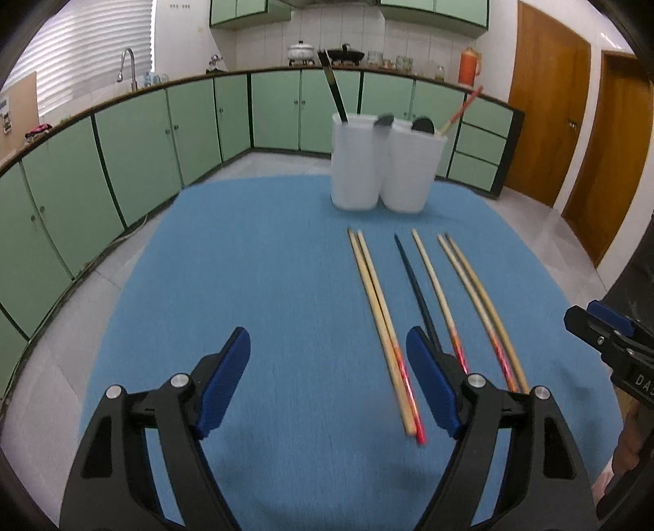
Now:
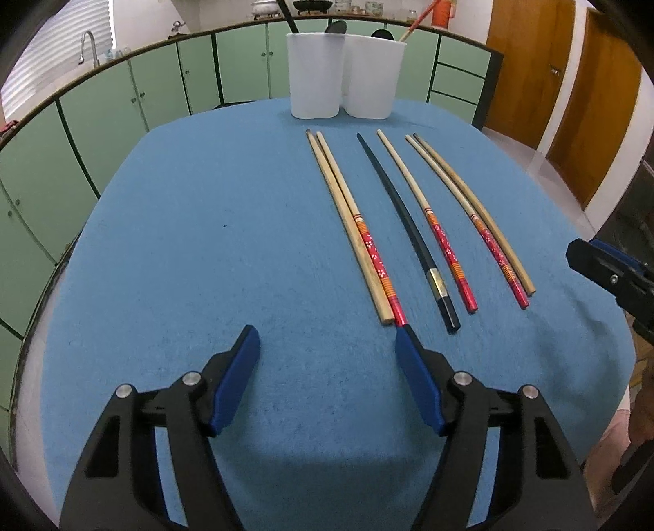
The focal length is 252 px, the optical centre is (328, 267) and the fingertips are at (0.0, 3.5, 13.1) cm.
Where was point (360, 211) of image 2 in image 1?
[396, 330]
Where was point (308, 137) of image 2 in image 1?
[349, 237]
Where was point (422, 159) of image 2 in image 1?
[451, 266]
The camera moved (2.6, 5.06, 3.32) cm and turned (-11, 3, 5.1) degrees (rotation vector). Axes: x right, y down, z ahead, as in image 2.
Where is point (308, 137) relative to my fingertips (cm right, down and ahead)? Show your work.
Same point in image 1: (349, 237)
Lens distortion: too large to triangulate
Estimated depth: about 25.3 cm
Right of the camera: about -2.2 cm
Down from the camera: about -14.5 cm
Offset = (right, down, depth) - fingertips = (-2.2, -14.5, 25.3) - (0.0, 3.5, 13.1) = (-2.2, -18.0, 12.2) cm
Between the fingers? no
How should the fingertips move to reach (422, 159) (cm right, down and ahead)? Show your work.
Same point in image 1: (451, 266)
Lens distortion: too large to triangulate
Estimated depth: about 24.1 cm
Right of the camera: about 10.2 cm
Down from the camera: about -11.8 cm
Offset = (right, down, depth) - fingertips = (10.2, -11.8, 24.1) - (0.0, 3.5, 13.1) = (10.2, -15.3, 11.0) cm
Between the fingers? no
